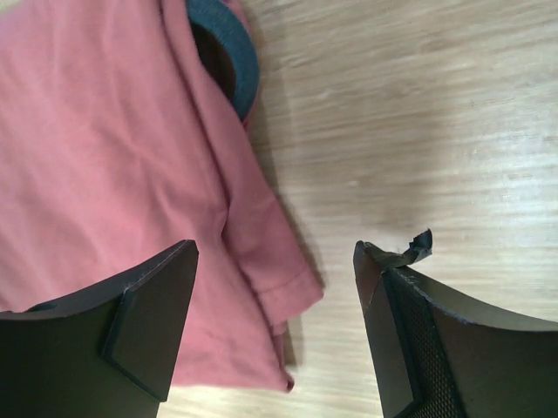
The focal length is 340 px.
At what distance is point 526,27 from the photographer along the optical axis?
4.57 inches

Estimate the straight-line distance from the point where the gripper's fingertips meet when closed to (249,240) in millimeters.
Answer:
29

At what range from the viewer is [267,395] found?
0.23 meters

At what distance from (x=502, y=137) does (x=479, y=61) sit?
0.03m

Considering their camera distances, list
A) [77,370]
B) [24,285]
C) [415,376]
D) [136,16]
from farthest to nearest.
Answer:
[24,285] → [136,16] → [415,376] → [77,370]

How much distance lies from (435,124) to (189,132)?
0.351 ft

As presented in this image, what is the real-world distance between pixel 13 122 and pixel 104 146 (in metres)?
0.07

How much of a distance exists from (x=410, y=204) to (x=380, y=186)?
0.050 ft

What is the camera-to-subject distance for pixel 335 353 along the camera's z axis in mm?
199

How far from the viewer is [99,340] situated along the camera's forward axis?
0.235ft

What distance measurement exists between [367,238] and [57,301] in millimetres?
128

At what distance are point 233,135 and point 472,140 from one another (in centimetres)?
10.1

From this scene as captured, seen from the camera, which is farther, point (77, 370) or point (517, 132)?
point (517, 132)

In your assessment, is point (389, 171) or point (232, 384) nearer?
point (389, 171)

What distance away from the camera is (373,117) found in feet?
0.47

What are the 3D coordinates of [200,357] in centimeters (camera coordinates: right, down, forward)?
(-5.1, 9.6, 21.8)

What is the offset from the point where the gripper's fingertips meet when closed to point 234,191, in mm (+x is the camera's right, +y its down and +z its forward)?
(-20, -26, 16)

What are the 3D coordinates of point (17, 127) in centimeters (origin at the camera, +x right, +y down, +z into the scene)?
(-16.0, -4.9, 20.6)

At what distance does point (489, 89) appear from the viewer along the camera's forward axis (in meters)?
0.13

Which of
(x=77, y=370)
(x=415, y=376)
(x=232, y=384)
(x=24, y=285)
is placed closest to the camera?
(x=77, y=370)

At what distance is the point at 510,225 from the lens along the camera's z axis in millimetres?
141

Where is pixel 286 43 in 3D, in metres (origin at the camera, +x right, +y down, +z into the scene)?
(0.003, -0.070, 0.145)

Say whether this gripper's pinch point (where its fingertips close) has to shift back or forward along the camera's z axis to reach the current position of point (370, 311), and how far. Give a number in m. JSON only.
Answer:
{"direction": "back", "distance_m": 0.022}

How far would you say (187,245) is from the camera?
137mm

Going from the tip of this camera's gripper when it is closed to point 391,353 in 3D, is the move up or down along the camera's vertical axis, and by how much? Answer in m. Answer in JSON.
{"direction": "down", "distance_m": 0.026}

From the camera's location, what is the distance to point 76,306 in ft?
0.24

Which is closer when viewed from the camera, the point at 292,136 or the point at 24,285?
the point at 292,136
